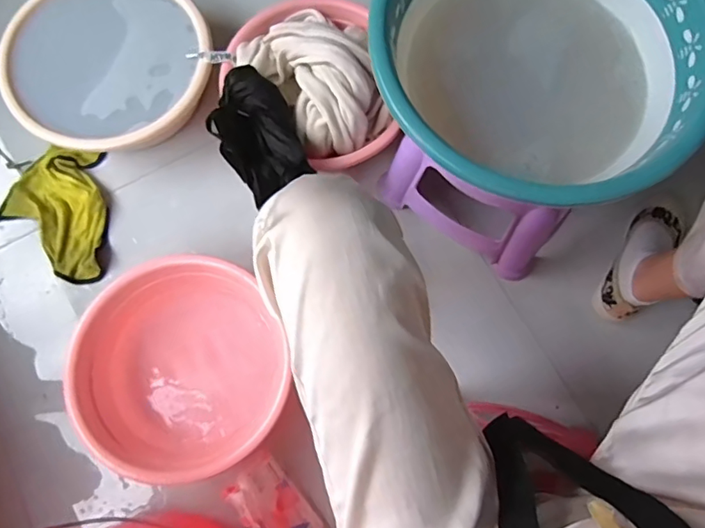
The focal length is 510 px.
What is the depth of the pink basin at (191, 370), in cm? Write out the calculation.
Endpoints: (176, 255), (176, 485)
Physical size ≈ 34.3 cm
Size in the image = 485 - 255 = 230 px
Distance = focal length × physical size / size in the image = 510 × 34.3 / 230 = 76.1 cm
